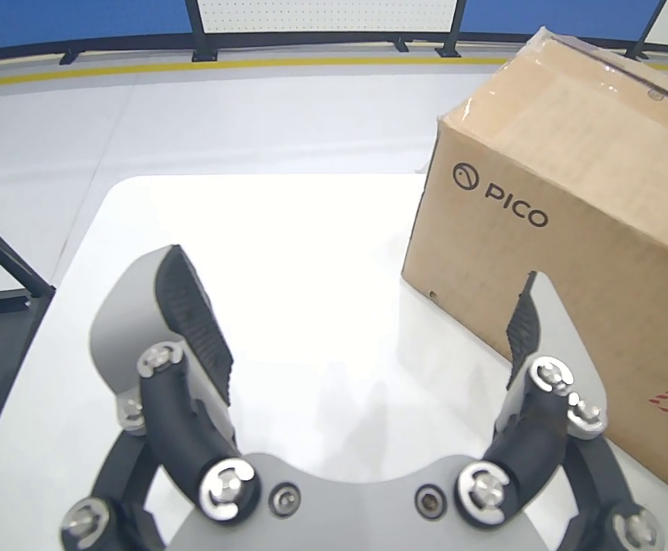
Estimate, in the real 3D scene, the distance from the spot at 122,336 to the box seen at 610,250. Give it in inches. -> Best guess: 8.4 in.
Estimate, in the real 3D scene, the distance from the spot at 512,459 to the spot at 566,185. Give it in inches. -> Best guess: 6.1 in.
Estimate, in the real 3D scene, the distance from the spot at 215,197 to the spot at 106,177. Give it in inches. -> Best guess: 47.6 in.
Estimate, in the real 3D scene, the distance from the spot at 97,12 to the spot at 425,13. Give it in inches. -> Best guess: 70.3 in.
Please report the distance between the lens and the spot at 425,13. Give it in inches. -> About 76.8 in.
